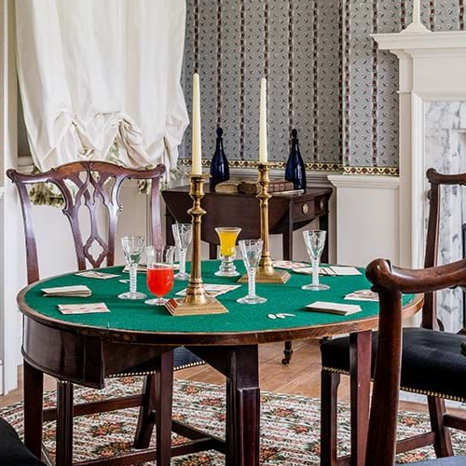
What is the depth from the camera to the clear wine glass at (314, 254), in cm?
254.9
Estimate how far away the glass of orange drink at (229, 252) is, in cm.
263.7
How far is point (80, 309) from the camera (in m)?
2.213
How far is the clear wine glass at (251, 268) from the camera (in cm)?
235.2
